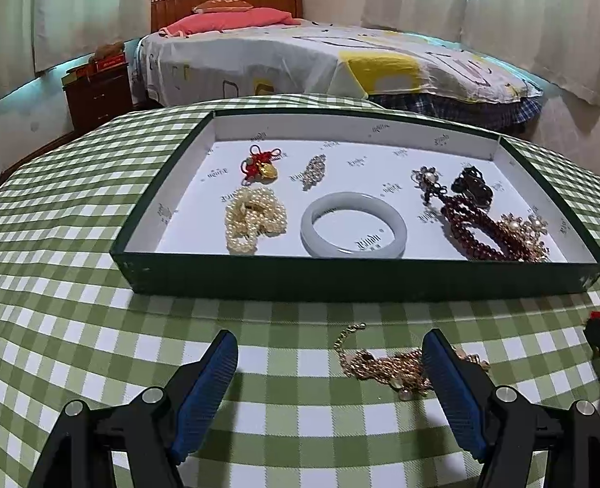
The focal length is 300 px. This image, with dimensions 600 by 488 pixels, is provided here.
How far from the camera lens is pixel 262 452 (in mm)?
101

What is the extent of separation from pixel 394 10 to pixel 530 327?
2141 mm

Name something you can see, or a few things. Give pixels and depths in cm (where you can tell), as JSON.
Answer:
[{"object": "green tray", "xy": [360, 280], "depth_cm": 14.2}, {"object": "pale bangle", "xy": [353, 226]}, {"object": "gold chain necklace", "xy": [384, 367]}, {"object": "bed", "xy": [331, 61], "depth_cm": 45.2}]

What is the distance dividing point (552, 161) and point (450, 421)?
48.8 cm

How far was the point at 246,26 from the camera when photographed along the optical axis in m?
1.57

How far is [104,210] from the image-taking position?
8.72 inches

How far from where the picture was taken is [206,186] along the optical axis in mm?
237

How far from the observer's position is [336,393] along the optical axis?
0.398 feet

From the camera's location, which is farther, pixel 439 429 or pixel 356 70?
pixel 356 70

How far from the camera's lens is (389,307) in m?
0.15

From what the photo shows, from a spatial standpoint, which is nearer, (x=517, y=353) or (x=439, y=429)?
(x=439, y=429)

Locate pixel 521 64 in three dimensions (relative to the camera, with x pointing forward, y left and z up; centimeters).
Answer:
(102.7, -111.4, 97.0)

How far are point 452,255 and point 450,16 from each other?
1.85 meters

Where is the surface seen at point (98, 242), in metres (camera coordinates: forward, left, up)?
(0.193, 0.156, 0.003)

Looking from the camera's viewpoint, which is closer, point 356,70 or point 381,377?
point 381,377

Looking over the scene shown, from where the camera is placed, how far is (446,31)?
4.218ft

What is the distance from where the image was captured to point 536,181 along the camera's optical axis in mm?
223

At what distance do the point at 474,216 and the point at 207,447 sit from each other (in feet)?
0.76
